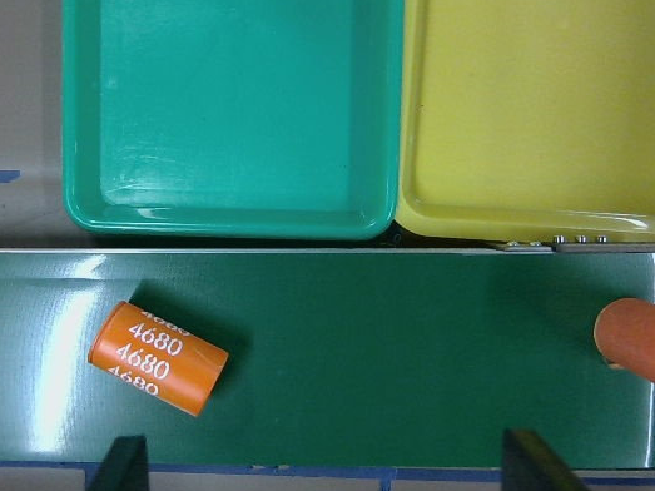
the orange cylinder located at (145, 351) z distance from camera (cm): 37.6
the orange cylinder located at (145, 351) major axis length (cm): 8.1
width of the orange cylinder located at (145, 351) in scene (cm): 4.6
